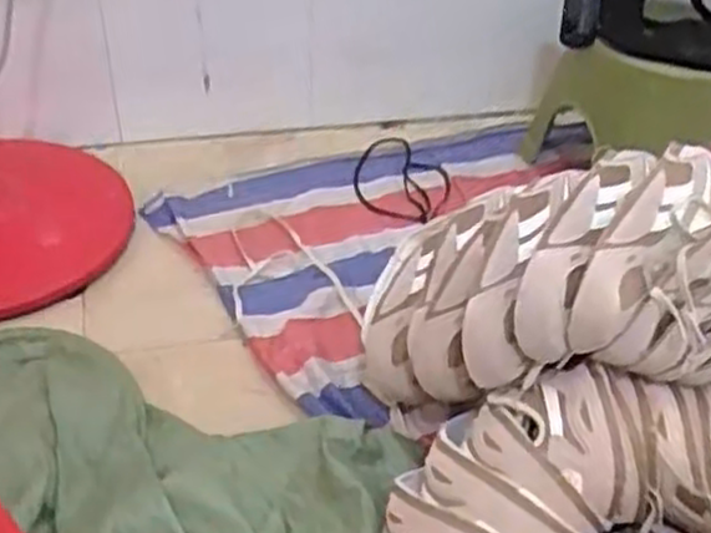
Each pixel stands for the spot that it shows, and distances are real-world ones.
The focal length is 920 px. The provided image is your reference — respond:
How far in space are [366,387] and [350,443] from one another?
191 millimetres

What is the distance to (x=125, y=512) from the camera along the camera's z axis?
88.1 cm

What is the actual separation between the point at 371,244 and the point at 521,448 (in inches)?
23.38

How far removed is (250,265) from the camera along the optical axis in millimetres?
1291

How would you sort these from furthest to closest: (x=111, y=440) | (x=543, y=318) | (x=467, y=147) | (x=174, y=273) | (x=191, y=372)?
(x=467, y=147), (x=174, y=273), (x=191, y=372), (x=111, y=440), (x=543, y=318)

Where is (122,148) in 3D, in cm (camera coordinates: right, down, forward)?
(-41.2, -20.6, 163.8)

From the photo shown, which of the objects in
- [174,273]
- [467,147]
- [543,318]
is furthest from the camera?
[467,147]

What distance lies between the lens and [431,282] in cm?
90.9

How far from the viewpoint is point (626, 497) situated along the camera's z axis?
82.0 cm

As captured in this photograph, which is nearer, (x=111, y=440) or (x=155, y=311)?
(x=111, y=440)

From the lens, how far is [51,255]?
1.388 metres

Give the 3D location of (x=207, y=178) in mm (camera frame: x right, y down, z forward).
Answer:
(-272, -159, 1696)

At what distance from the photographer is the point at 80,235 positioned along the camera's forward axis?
4.549 feet

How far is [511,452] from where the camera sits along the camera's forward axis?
80.3 cm

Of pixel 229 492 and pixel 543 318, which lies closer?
pixel 543 318

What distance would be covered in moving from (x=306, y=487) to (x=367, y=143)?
2.625 feet

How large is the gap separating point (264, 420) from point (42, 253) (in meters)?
0.513

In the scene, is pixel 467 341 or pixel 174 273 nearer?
pixel 467 341

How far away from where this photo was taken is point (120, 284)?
1.263 metres

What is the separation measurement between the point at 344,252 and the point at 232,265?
16.5cm

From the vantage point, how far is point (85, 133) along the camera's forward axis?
5.563 ft

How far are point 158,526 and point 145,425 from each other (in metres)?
0.165

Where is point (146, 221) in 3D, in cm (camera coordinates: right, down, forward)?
(-31.5, -6.7, 138.6)
